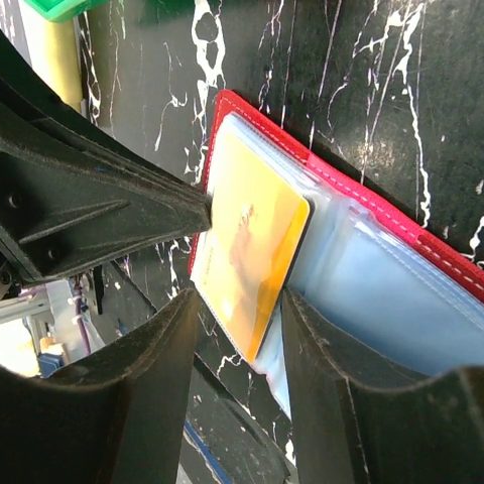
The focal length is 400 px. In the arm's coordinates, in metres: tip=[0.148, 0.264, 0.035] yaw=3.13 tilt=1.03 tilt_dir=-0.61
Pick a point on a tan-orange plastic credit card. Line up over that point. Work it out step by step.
Tan-orange plastic credit card: pixel (247, 249)
Spot straight below the gripper: (258, 291)
Gap right in the image ~ -0.008 m
Gap up in the image ~ 0.015 m
Image right, in the arm's axes = (cos(yaw), sin(yaw)) = (cos(3.13), sin(3.13)) = (-1.000, 0.012)
Image up, in the arm's axes = (-sin(yaw), cos(yaw)) = (-0.012, -1.000)
Move = gap right * image right + gap up * image up = -0.008 * (-1.000, 0.012) + 0.015 * (-0.012, -1.000) = (0.008, -0.015) m
Target = tip + move = (0.148, 0.264) + (0.008, -0.015) = (0.156, 0.249) m
Length of the move = sqrt(0.008**2 + (-0.015)**2) = 0.017 m
Already lined up (within 0.02 m)? 0.017 < 0.02, so yes
